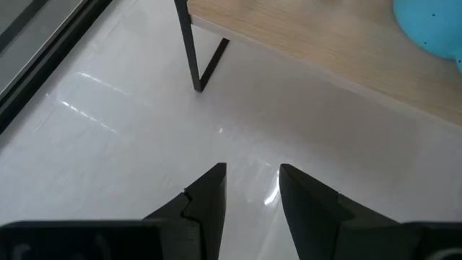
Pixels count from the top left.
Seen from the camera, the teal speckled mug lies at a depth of 17.1 centimeters.
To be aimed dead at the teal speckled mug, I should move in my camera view up.
